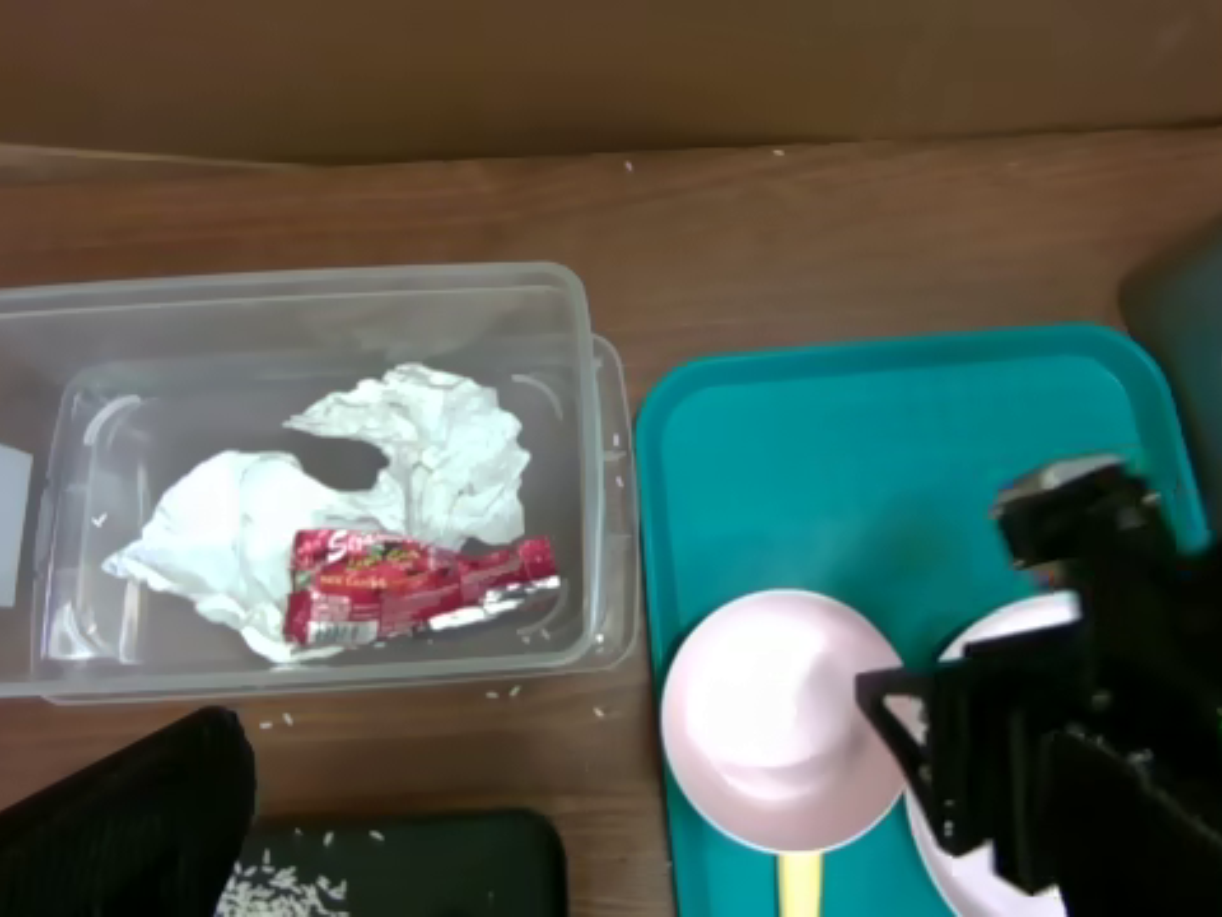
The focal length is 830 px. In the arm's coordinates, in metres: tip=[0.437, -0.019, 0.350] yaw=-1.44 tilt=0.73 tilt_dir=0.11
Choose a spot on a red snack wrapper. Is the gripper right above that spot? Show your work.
Red snack wrapper: at (416, 584)
Spot straight below the gripper: (635, 708)
Error right in the image ≈ -0.112 m
Error up in the image ≈ 0.059 m
Image right, in the arm's axes = (cos(yaw), sin(yaw)) = (cos(-1.44), sin(-1.44)) = (0.130, -0.991)
Image up, in the arm's axes = (-sin(yaw), cos(yaw)) = (0.991, 0.130)
Move = error right × image right + error up × image up = -0.112 × (0.130, -0.991) + 0.059 × (0.991, 0.130) = (0.044, 0.119) m
Target = tip + move = (0.437, -0.019) + (0.044, 0.119) = (0.481, 0.100) m
Length of the move = √(0.044² + 0.119²) = 0.127 m
Lined up (within 0.02 m)? 0.127 ≥ 0.02, so no
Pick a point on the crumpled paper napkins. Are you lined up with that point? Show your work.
Crumpled paper napkins: at (431, 436)
Spot straight below the gripper: (635, 708)
Error right in the image ≈ -0.114 m
Error up in the image ≈ 0.142 m
Image right, in the arm's axes = (cos(yaw), sin(yaw)) = (cos(-1.44), sin(-1.44)) = (0.130, -0.991)
Image up, in the arm's axes = (-sin(yaw), cos(yaw)) = (0.991, 0.130)
Move = error right × image right + error up × image up = -0.114 × (0.130, -0.991) + 0.142 × (0.991, 0.130) = (0.126, 0.131) m
Target = tip + move = (0.437, -0.019) + (0.126, 0.131) = (0.563, 0.112) m
Length of the move = √(0.126² + 0.131²) = 0.182 m
Lined up (within 0.02 m)? 0.182 ≥ 0.02, so no
